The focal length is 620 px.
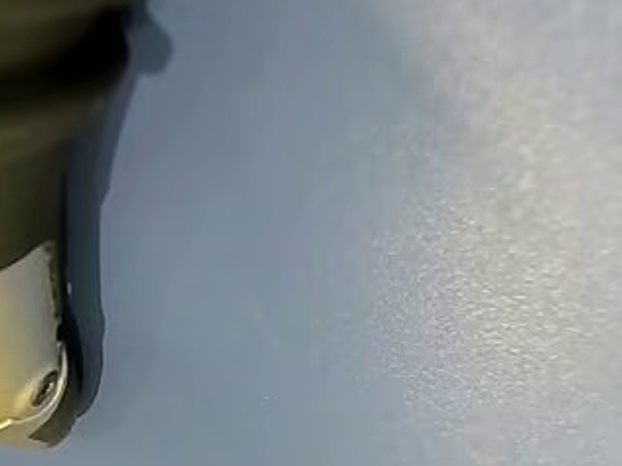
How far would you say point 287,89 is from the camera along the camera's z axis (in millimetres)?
89

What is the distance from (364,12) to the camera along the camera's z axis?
7.9 cm

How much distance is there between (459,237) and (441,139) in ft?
0.042

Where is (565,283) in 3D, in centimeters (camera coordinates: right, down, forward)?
(3.0, 0.6, 8.2)

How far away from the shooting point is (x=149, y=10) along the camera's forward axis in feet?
0.301

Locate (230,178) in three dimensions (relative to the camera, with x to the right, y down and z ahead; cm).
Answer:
(-1.3, -0.9, 9.8)

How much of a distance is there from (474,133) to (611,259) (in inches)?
0.86

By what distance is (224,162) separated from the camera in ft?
0.321

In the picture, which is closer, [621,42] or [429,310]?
[621,42]

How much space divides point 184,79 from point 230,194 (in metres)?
0.020

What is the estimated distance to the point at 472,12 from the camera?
74 millimetres

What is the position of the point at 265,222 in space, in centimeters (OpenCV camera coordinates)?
(-0.7, -0.2, 9.7)

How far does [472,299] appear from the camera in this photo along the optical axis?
85 millimetres

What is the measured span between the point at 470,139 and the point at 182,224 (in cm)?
5.1

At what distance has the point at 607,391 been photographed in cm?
8.1

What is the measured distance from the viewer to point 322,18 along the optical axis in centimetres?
8.1

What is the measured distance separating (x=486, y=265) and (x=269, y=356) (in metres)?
0.037

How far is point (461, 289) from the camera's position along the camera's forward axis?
0.279 feet

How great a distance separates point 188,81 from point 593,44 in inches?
2.24

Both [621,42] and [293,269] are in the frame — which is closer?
[621,42]
